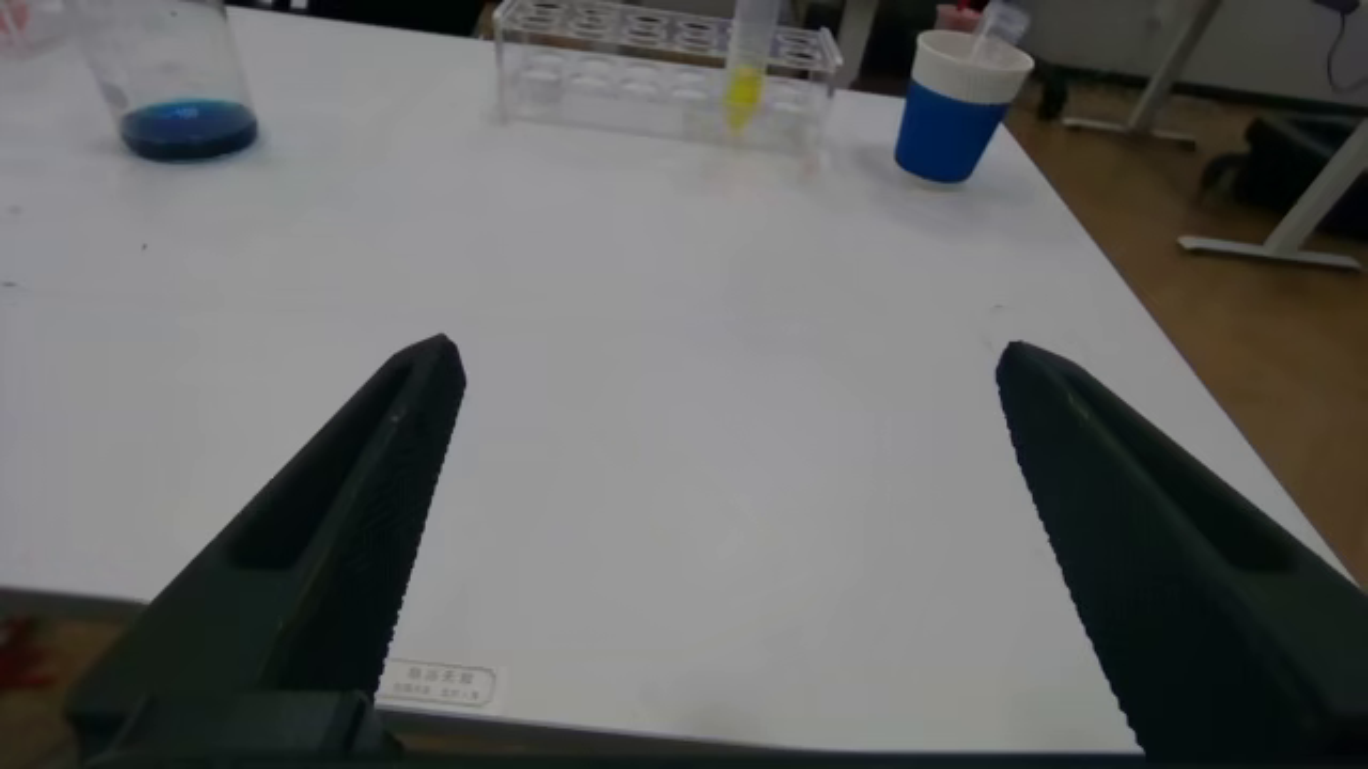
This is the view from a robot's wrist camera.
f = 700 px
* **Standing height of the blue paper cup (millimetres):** 93
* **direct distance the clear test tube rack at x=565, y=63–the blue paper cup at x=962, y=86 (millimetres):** 294
